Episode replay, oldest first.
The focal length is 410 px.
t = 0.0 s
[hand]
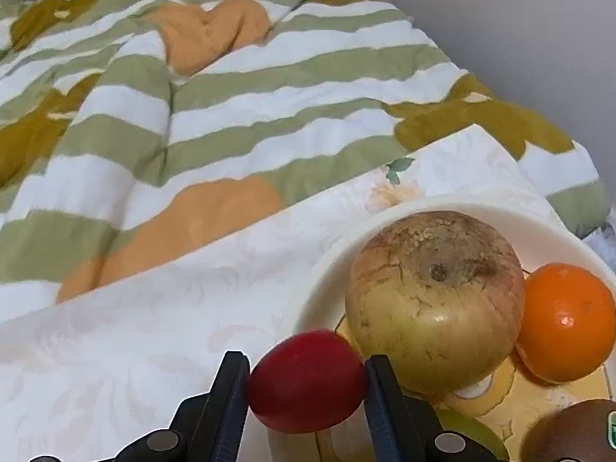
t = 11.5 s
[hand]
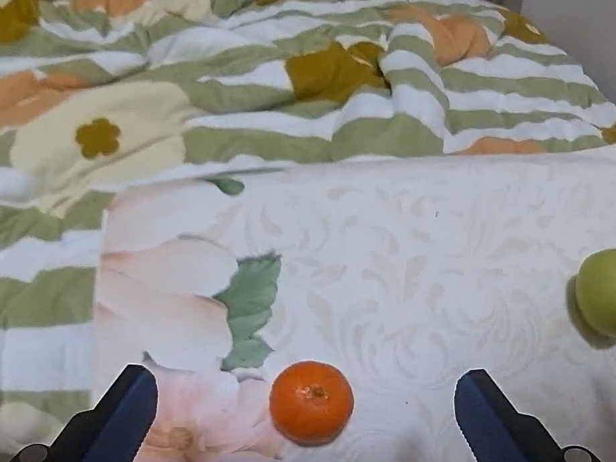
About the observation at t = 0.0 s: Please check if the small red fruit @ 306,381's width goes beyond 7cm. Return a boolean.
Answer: False
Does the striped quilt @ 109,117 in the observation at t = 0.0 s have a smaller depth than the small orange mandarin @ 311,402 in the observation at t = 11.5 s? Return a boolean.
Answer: False
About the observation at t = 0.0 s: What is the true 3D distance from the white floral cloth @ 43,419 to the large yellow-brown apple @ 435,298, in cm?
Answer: 17.9cm.
